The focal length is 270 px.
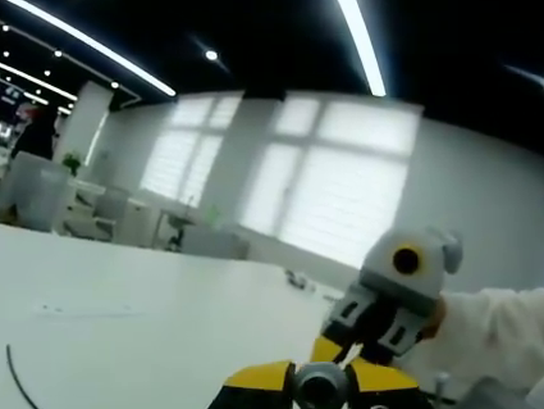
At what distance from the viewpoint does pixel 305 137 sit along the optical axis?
2856mm

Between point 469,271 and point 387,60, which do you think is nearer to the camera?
point 469,271

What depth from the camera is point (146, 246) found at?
319.2cm

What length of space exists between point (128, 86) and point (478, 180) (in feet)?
18.199

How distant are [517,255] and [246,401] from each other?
2645 mm

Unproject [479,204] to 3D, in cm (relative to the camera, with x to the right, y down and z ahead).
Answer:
(181.7, -5.9, 189.1)

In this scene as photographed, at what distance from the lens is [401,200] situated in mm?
2249

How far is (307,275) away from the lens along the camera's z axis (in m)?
2.494

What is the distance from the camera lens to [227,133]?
339.8cm

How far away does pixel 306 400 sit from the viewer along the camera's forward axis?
3.22 inches

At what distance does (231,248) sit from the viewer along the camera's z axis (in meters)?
1.917

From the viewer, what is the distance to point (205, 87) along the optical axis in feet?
12.525

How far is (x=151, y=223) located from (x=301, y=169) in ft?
6.490

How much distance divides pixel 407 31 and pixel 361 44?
0.508m

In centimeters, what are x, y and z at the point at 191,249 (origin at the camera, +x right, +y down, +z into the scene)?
(-48.3, 25.1, 154.1)

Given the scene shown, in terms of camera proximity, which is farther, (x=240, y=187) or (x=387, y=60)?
(x=240, y=187)

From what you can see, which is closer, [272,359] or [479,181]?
[272,359]
